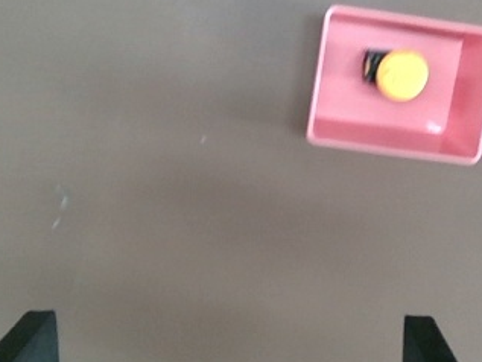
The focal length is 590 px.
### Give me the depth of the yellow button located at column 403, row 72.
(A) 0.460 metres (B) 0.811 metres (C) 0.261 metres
(A)

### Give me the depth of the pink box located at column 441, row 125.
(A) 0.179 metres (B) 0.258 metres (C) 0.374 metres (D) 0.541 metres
(D)

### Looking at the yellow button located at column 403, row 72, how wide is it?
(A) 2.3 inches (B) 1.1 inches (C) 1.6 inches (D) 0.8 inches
(C)

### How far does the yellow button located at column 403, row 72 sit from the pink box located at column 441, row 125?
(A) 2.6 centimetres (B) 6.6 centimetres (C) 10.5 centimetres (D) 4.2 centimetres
(C)

